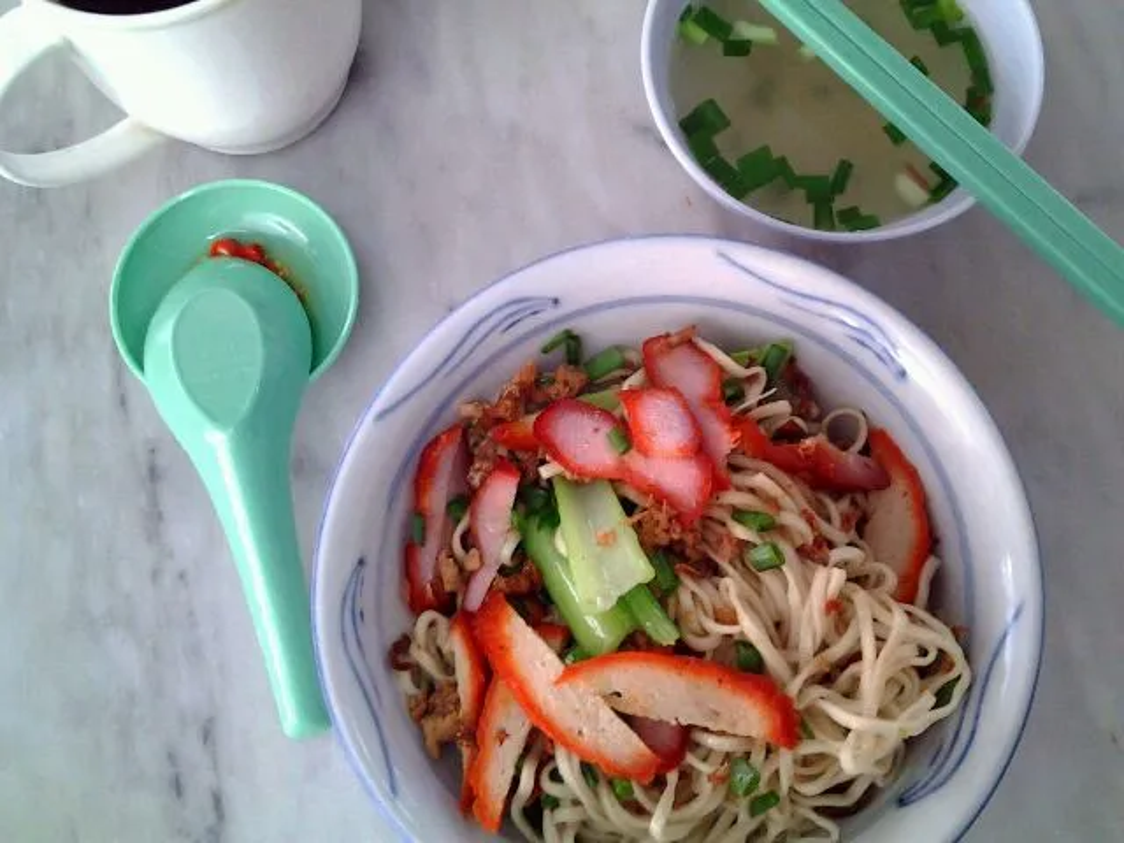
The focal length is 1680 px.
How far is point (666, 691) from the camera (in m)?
0.435
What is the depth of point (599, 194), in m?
0.518
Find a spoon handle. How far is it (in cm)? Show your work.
Pixel: (267, 564)
Endpoints: (239, 427), (306, 736)
Span in pixels = √((306 − 239)² + (736 − 427)²) = 316 px
True span ≈ 8.9 cm
Depth = focal length × true span / span in pixels = 1680 × 8.9 / 316 = 47.3 cm
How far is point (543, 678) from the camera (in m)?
0.439
